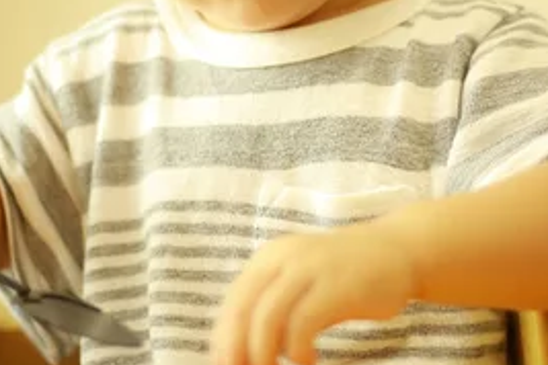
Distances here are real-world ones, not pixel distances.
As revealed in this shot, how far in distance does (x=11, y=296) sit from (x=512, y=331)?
11.5 inches

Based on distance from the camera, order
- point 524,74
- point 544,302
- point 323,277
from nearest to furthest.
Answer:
point 323,277 → point 544,302 → point 524,74

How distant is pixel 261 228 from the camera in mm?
791

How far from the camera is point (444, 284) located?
0.55m

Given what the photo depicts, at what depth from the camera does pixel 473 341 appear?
756mm

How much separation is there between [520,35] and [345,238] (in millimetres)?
296

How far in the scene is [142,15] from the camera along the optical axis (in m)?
0.90

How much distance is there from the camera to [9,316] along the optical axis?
35.7 inches

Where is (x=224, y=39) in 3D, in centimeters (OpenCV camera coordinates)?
(-3, -9, 85)

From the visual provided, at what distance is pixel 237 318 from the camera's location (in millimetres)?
499

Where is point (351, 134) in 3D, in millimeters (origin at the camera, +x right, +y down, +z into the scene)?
(48, -30, 791)

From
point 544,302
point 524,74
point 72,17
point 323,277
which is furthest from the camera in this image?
point 72,17

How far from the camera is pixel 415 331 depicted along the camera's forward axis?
0.76 m

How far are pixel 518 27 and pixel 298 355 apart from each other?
0.36 metres

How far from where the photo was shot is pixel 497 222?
57 cm

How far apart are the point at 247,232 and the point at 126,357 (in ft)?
0.38

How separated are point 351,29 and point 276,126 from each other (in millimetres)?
79

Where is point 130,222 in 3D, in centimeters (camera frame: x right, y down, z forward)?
(-9, 3, 84)

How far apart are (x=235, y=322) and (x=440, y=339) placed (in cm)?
29

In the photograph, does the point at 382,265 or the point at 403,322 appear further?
the point at 403,322

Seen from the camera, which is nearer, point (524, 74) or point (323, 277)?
point (323, 277)

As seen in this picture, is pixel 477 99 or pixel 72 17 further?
pixel 72 17

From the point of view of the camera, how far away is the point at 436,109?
0.78m
